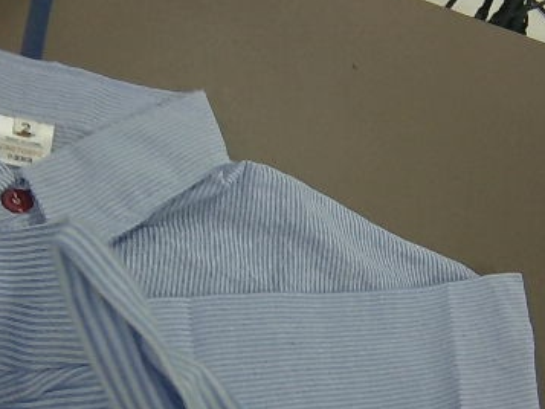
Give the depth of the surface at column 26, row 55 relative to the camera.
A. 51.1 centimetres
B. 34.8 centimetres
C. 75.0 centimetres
B
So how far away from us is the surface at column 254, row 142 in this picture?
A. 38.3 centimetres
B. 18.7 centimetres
A
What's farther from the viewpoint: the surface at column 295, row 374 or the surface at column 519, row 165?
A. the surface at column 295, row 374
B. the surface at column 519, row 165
B
